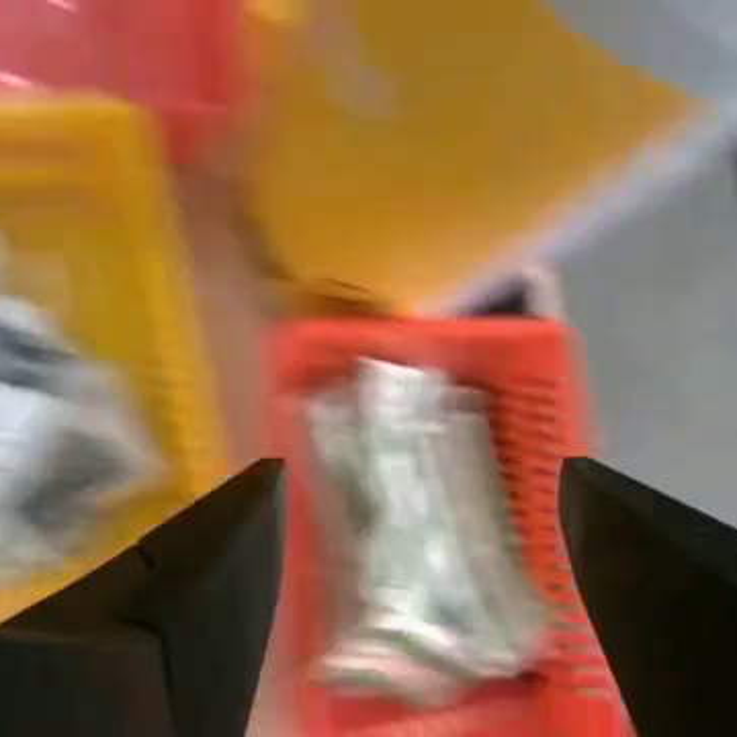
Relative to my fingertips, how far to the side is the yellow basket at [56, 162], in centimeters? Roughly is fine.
11 cm to the left.
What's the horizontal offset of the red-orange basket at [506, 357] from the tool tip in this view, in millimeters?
41 mm to the right.
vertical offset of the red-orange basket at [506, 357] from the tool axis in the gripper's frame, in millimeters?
30 mm down.
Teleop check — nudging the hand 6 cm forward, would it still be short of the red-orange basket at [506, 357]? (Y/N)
Y.
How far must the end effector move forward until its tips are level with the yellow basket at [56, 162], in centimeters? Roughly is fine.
12 cm.
